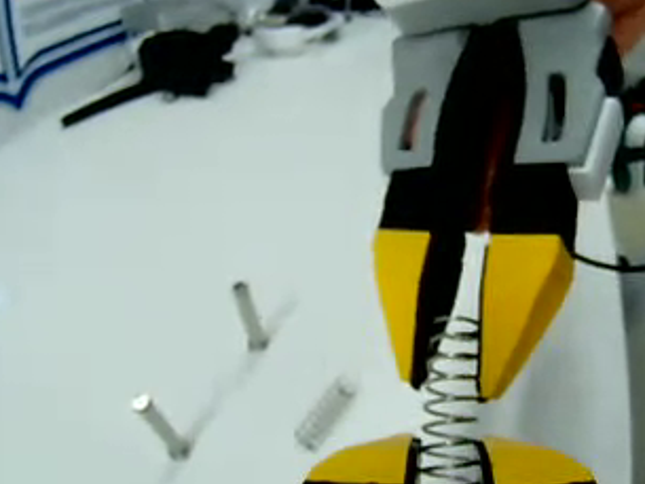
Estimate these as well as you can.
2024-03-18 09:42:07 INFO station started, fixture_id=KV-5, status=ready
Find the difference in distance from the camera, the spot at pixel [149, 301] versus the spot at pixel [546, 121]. ~26.5 cm.
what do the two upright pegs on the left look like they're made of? they look like they're made of metal.
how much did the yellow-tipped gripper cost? can't tell from the photo
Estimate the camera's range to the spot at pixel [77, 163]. ~66.2 cm.
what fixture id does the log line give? it's KV-5
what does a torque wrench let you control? it lets you control how tightly a bolt or nut gets turned.
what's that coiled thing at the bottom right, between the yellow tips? it's a spring.
